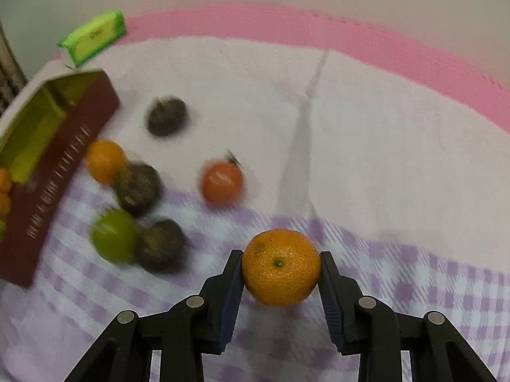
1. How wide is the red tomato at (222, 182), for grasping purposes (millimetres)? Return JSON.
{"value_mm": 31}
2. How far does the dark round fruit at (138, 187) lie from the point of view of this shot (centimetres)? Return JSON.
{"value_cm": 14.5}
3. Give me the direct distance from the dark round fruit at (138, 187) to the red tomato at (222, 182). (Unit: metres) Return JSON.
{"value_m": 0.062}
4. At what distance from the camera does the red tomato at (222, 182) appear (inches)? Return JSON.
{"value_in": 5.8}
